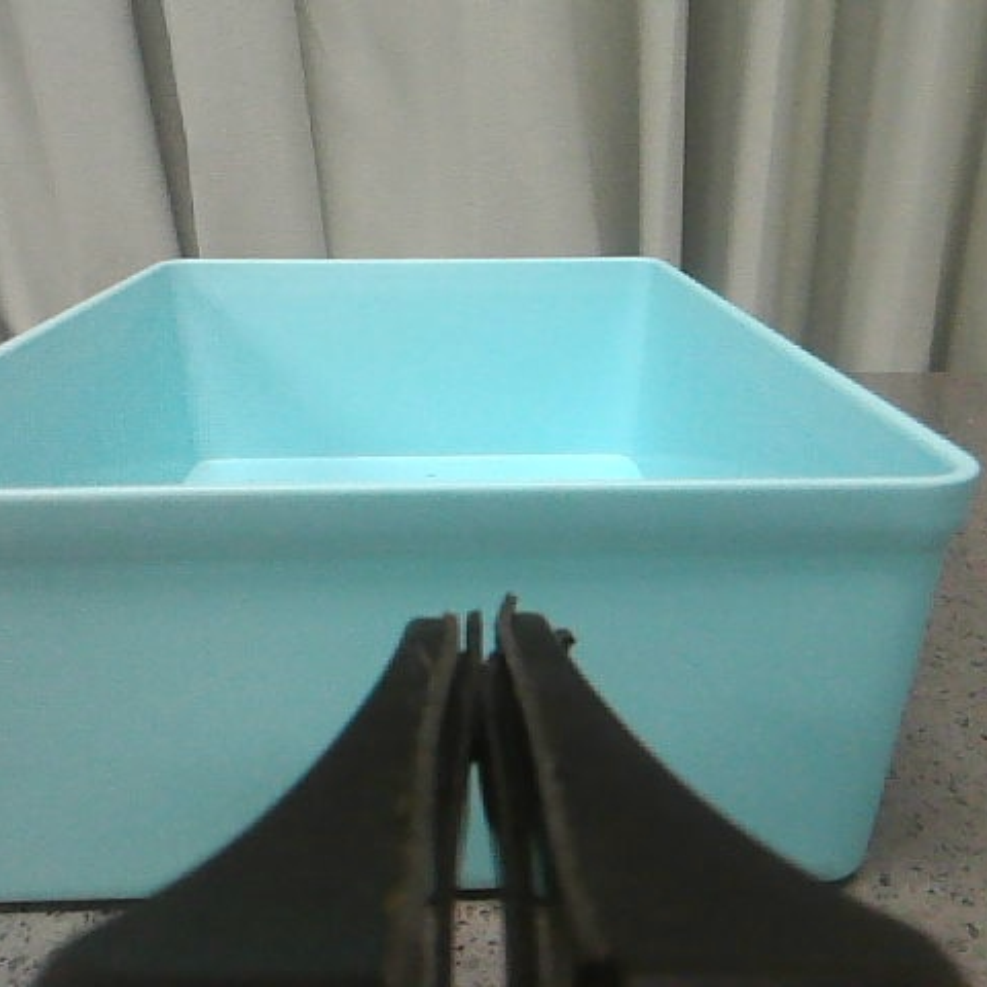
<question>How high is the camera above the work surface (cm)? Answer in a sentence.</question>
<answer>The camera is at 16.9 cm.</answer>
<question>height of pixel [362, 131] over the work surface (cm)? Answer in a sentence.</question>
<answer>It's 15.9 cm up.</answer>
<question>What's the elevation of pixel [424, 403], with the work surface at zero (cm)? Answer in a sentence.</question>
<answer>Its height is 3.2 cm.</answer>
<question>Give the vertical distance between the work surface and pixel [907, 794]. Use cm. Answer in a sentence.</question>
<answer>It's 0.0 cm up.</answer>
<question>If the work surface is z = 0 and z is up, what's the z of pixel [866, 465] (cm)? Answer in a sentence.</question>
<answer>It's 9.0 cm up.</answer>
